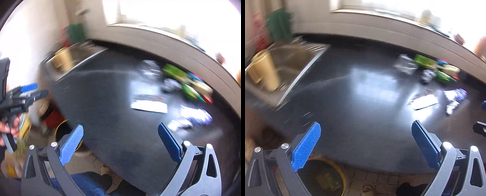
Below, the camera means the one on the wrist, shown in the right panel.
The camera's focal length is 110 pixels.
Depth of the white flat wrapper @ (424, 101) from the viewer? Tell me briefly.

359 mm from the camera.

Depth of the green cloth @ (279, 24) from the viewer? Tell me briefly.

345 mm from the camera.

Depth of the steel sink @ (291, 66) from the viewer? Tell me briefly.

586 mm from the camera.

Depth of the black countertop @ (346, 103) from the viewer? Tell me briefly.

329 mm from the camera.

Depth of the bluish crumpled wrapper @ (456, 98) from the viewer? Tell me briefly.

376 mm from the camera.

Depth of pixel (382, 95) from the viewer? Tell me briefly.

360 mm from the camera.

